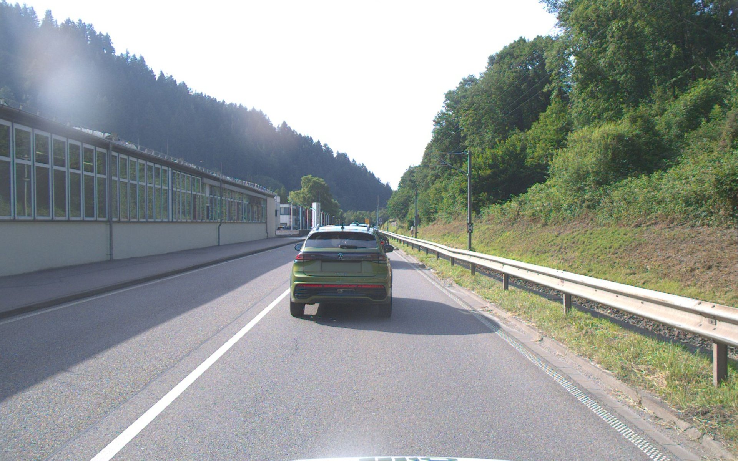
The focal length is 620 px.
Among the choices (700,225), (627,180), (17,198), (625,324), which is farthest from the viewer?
(627,180)

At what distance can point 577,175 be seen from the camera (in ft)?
133

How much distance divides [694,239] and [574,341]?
62.5 feet

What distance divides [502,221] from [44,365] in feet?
187

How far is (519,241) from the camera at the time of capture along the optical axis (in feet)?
151

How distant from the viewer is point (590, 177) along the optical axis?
129 ft

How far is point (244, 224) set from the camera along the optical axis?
48.4 metres

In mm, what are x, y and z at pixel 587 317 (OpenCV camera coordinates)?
(3185, 1303, 9302)

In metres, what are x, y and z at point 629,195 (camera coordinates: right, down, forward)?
(13.73, -1.60, 33.50)

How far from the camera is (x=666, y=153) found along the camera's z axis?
41.9 meters

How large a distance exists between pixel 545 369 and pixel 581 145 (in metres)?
38.4

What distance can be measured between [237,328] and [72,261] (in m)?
12.5

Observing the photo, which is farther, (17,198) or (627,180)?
(627,180)

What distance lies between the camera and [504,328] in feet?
31.1

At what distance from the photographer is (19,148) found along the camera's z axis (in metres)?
17.0

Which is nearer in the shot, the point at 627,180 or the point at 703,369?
the point at 703,369

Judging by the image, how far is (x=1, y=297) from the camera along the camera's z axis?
11789 mm

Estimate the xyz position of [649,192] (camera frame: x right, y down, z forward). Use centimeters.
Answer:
(1369, -162, 3098)

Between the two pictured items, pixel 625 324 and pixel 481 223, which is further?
pixel 481 223

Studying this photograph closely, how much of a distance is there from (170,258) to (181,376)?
2013cm

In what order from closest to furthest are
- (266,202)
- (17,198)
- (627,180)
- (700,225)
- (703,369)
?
1. (703,369)
2. (17,198)
3. (700,225)
4. (627,180)
5. (266,202)

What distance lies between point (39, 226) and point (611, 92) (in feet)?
176

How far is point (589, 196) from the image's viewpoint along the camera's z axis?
1518 inches
